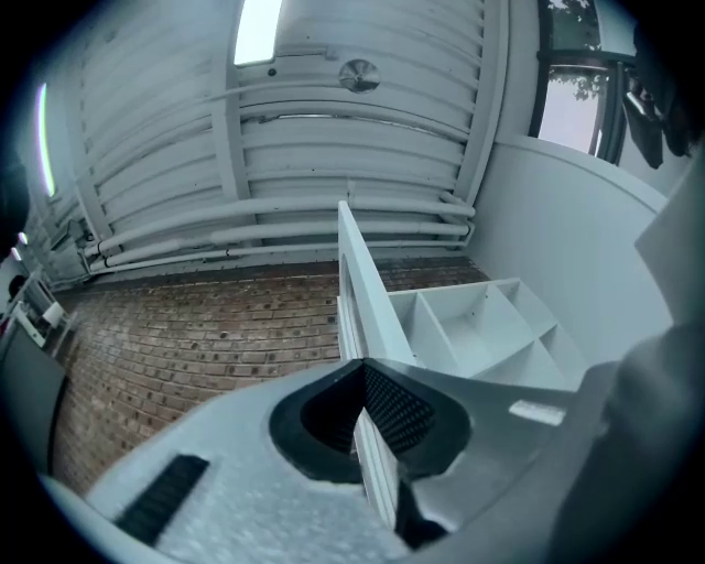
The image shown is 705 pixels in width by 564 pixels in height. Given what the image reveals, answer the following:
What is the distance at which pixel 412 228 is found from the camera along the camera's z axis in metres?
1.082

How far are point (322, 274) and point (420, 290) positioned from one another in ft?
2.229

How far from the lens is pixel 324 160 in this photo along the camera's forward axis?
1.046 meters

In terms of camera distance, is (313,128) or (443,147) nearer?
(313,128)

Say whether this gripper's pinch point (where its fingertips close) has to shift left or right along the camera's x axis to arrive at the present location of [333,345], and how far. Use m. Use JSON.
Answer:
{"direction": "left", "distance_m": 0.114}

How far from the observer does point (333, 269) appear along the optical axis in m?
1.136

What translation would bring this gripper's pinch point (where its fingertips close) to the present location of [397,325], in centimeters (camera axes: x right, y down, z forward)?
(2.3, -1.8, 1.1)

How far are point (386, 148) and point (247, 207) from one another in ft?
3.468

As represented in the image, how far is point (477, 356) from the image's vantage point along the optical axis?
2.087ft

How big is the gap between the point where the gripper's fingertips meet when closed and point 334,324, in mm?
724

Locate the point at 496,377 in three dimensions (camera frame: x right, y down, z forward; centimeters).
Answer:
(61.7, 43.5, 54.0)

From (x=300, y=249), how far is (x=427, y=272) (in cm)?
92.6

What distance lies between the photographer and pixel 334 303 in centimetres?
90.2

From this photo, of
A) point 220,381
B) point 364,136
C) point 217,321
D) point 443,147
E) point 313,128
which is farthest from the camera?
point 443,147

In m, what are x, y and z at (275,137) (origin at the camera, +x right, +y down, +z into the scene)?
(-0.553, -0.976, 0.864)

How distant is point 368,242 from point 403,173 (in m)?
0.695

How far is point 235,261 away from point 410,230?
1317mm

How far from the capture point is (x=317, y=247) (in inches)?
41.92

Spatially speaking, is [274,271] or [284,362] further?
[274,271]

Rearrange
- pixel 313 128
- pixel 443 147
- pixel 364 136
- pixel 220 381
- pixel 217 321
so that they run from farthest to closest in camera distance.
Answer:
pixel 443 147
pixel 364 136
pixel 313 128
pixel 217 321
pixel 220 381

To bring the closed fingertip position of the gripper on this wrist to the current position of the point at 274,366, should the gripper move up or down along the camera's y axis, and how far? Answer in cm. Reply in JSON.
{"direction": "down", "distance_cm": 31.6}

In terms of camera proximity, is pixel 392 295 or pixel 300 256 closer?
pixel 392 295

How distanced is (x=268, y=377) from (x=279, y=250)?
29.55 inches

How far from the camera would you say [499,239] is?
1087 millimetres

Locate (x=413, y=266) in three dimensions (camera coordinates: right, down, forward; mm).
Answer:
(439, -101, 1238)

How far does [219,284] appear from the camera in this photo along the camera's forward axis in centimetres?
92.5

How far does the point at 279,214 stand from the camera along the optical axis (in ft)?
3.966
